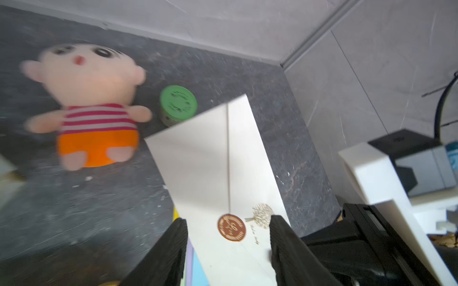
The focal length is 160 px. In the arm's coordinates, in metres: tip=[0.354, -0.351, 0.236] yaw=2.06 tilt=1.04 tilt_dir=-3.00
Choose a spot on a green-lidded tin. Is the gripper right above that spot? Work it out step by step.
Green-lidded tin: at (178, 103)
Going straight down, the gripper lands at: (162, 226)
Gap right in the picture ≈ -0.016 m (measured in the arm's xy plane; from this camera angle, the point appears right of the landing spot)
Gap up in the picture ≈ 0.195 m
Picture right, in the arm's axes = (cos(yaw), sin(yaw)) = (cos(2.06), sin(2.06)) = (-0.470, 0.883)
Picture up, in the arm's axes = (-sin(yaw), cos(yaw)) = (-0.883, -0.470)
Move = gap right × picture right + gap up × picture up = -0.016 × (-0.470, 0.883) + 0.195 × (-0.883, -0.470) = (-0.165, -0.106) m
Goal = tip + move = (0.354, -0.351) + (-0.165, -0.106) = (0.189, -0.457) m
Length of the move = √((-0.165)² + (-0.106)²) = 0.196 m
Lined up (within 0.02 m)? 0.196 ≥ 0.02, so no
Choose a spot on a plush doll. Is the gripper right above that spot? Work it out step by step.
Plush doll: at (91, 99)
Going straight down, the gripper lands at: (162, 226)
Gap right in the picture ≈ -0.132 m
Gap up in the picture ≈ 0.146 m
Picture right, in the arm's axes = (cos(yaw), sin(yaw)) = (cos(2.06), sin(2.06)) = (-0.470, 0.883)
Picture up, in the arm's axes = (-sin(yaw), cos(yaw)) = (-0.883, -0.470)
Move = gap right × picture right + gap up × picture up = -0.132 × (-0.470, 0.883) + 0.146 × (-0.883, -0.470) = (-0.067, -0.185) m
Goal = tip + move = (0.354, -0.351) + (-0.067, -0.185) = (0.287, -0.536) m
Length of the move = √((-0.067)² + (-0.185)²) = 0.197 m
Lined up (within 0.02 m)? 0.197 ≥ 0.02, so no
